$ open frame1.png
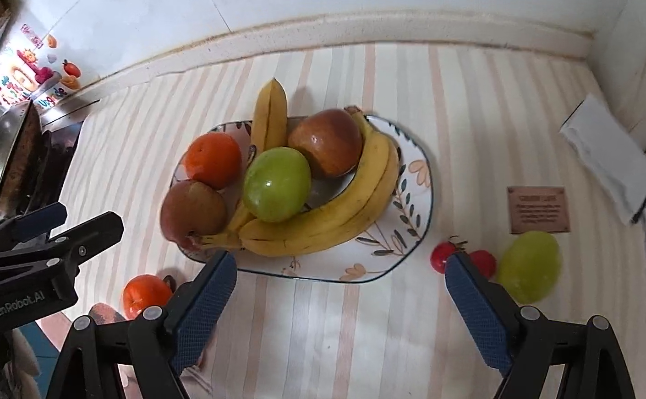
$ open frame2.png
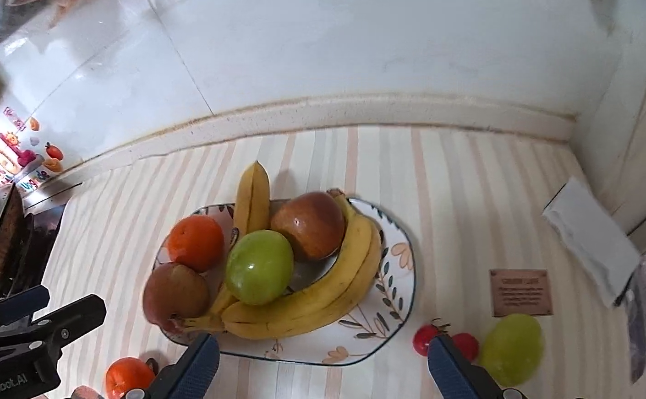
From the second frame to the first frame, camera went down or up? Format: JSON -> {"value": "down"}
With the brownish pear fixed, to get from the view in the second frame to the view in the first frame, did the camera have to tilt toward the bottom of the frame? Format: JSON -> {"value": "yes"}
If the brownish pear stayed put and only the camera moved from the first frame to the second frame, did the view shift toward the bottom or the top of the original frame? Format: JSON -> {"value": "the top"}
